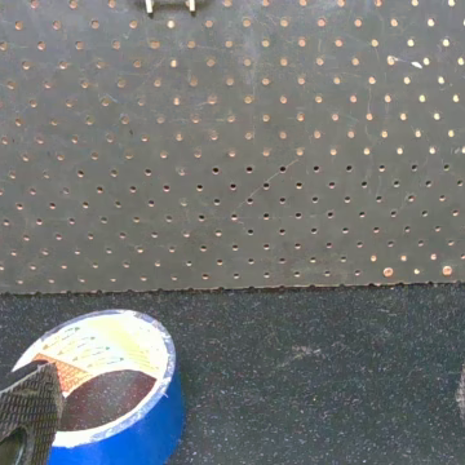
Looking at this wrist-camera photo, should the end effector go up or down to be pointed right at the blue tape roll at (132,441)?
down
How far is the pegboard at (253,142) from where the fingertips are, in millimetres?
240 mm
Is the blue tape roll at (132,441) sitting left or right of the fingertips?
left
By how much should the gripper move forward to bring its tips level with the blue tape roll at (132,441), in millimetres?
61 mm
